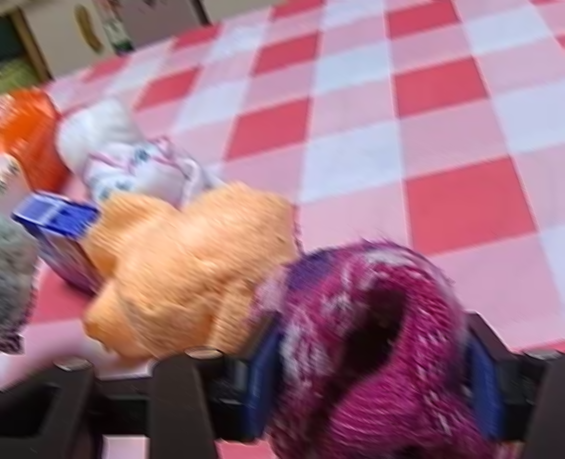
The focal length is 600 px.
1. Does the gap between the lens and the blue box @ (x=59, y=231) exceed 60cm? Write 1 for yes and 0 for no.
0
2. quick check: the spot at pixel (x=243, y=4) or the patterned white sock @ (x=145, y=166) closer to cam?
The patterned white sock @ (x=145, y=166).
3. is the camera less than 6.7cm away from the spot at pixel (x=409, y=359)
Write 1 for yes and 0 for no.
0
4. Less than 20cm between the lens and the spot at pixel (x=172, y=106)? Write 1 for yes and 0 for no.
0
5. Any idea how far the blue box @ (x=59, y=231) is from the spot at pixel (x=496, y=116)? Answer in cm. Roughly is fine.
22cm.
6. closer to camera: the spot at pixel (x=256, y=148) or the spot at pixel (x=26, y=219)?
The spot at pixel (x=26, y=219).
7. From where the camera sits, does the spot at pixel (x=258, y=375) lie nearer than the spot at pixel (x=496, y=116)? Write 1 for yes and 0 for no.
1
